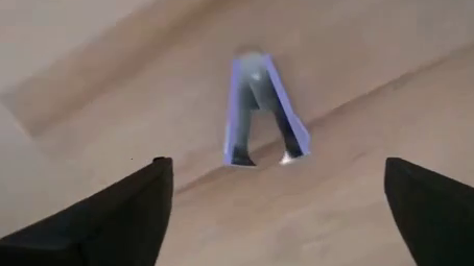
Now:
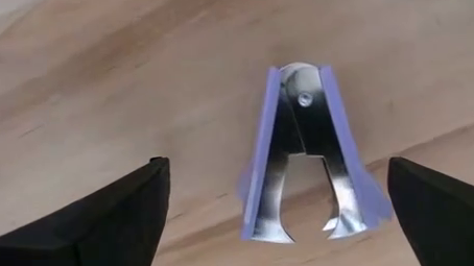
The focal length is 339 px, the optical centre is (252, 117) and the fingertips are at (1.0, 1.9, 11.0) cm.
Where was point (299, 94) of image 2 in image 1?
[252, 73]
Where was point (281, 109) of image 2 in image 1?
[242, 82]
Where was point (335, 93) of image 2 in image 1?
[273, 70]
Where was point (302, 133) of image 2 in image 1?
[257, 96]
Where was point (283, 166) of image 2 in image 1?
[248, 117]
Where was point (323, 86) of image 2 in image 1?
[266, 67]
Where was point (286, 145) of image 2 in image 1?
[248, 104]
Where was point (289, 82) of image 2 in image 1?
[246, 66]
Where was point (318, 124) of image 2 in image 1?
[266, 90]
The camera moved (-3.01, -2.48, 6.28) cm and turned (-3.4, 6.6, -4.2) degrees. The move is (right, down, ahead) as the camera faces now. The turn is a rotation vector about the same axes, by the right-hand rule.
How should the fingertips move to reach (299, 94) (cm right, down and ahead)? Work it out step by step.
In image 1: (252, 73)
Lens distortion: small
Corrected for the turn = (252, 73) rotated by (3.4, -6.6, 4.2) degrees = (217, 51)
Shift in x = 217 - 299 = -82 px
Pixels from centre = 217 - 252 = -35 px
Depth = (focal length * move right - pixels from centre * move ahead) / shift = (339 * (-3.01) - (-35) * 6.28) / (-82) = (-1020.39 - (-219.8)) / (-82) = -800.59 / (-82) = 9.8 cm
Right of the camera = (x - centre x) * depth / focal length = (299 - 252) * 9.8 / 339 = 1.4 cm
Down from the camera = (y - centre y) * depth / focal length = (94 - 117) * 9.8 / 339 = -0.7 cm
From the fingertips = (right, down, depth) - fingertips = (1.4, -0.7, 9.8) - (1.0, 1.9, 11.0) = (0.4, -2.6, -1.2) cm
Would the fingertips close on that exact spot? no
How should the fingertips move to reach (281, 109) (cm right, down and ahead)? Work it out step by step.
In image 1: (242, 82)
Lens distortion: small
Corrected for the turn = (242, 82) rotated by (3.4, -6.6, 4.2) degrees = (206, 59)
Shift in x = 206 - 281 = -75 px
Pixels from centre = 206 - 252 = -46 px
Depth = (focal length * move right - pixels from centre * move ahead) / shift = (339 * (-3.01) - (-46) * 6.28) / (-75) = (-1020.39 - (-288.88)) / (-75) = -731.51 / (-75) = 9.8 cm
Right of the camera = (x - centre x) * depth / focal length = (281 - 252) * 9.8 / 339 = 0.8 cm
Down from the camera = (y - centre y) * depth / focal length = (109 - 117) * 9.8 / 339 = -0.2 cm
From the fingertips = (right, down, depth) - fingertips = (0.8, -0.2, 9.8) - (1.0, 1.9, 11.0) = (-0.2, -2.1, -1.2) cm
Would the fingertips close on that exact spot? no
